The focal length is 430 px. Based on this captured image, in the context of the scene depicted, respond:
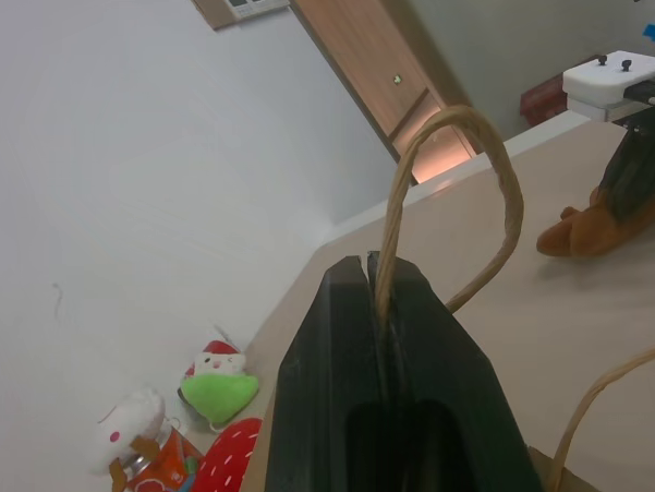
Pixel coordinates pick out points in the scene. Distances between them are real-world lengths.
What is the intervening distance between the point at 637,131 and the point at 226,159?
71.5cm

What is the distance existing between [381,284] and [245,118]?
942mm

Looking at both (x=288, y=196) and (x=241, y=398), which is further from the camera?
(x=288, y=196)

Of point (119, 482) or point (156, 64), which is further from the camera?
point (156, 64)

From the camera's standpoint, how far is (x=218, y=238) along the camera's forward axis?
801mm

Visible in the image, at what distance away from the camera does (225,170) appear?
0.862 m

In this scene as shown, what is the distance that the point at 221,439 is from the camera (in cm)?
42.1

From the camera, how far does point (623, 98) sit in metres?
0.278

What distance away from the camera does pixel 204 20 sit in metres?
0.949

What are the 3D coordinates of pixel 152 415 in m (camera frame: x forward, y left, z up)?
(0.433, 0.176, -0.170)

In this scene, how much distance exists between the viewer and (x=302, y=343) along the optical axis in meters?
0.068

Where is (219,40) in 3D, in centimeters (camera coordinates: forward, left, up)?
(98.2, 24.5, 46.7)

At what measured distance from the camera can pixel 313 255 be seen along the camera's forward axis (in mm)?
938

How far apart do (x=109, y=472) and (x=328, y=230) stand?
2.239 ft

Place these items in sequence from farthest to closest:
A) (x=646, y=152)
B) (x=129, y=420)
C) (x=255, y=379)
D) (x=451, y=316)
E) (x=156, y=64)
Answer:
(x=156, y=64) > (x=255, y=379) > (x=129, y=420) > (x=646, y=152) > (x=451, y=316)

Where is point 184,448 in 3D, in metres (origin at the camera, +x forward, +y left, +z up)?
(0.440, 0.146, -0.208)

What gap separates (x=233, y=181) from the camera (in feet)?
2.847

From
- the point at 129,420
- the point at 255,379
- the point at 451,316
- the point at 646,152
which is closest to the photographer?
the point at 451,316

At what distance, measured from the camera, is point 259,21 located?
44.27 inches

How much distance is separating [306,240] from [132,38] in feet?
1.709

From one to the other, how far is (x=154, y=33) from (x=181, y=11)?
0.112m

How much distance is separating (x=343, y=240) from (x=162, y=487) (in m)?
0.574

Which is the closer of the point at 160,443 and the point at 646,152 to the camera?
the point at 646,152
